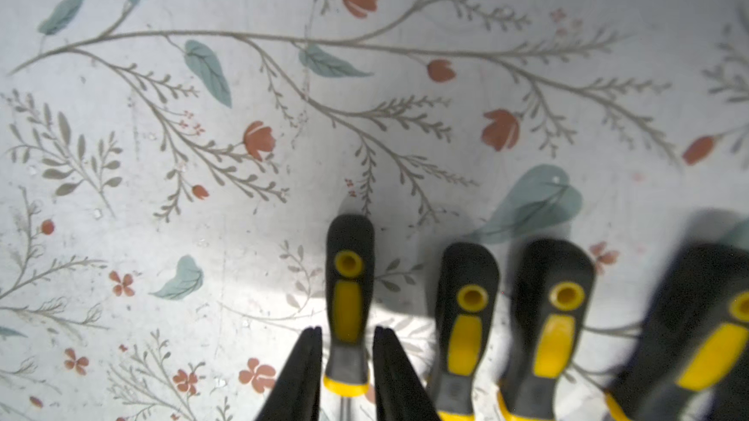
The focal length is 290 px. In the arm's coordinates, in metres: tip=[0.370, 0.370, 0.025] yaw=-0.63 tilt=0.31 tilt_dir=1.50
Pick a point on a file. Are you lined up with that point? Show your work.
File: at (349, 274)
Spot straight below the gripper: (352, 342)
Offset right in the picture: about 0.001 m
Offset up in the picture: about 0.026 m
Picture right, in the arm's axes = (cos(yaw), sin(yaw)) = (cos(-0.63), sin(-0.63)) = (0.808, -0.589)
Picture up, in the arm's axes = (-sin(yaw), cos(yaw)) = (0.589, 0.808)
Move = offset right * picture right + offset up * picture up = 0.001 * (0.808, -0.589) + 0.026 * (0.589, 0.808) = (0.016, 0.020) m
Goal = tip + move = (0.370, 0.370) + (0.016, 0.020) = (0.386, 0.390) m
Distance to move = sqrt(0.016^2 + 0.020^2) = 0.026 m
Lined up (within 0.02 m)? 0.026 >= 0.02, so no
